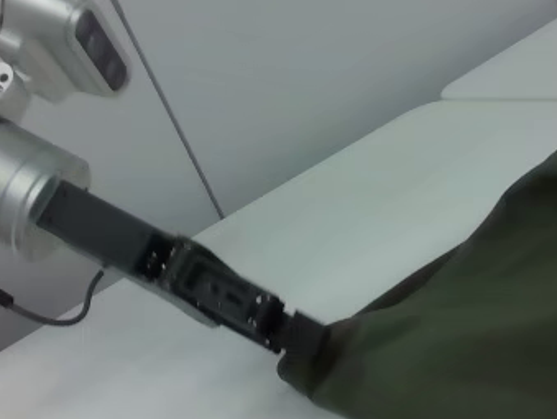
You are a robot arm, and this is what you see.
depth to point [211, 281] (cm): 45.5
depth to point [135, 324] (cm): 68.5
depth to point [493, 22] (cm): 95.7
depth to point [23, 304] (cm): 82.4
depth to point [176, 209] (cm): 86.2
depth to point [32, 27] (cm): 49.0
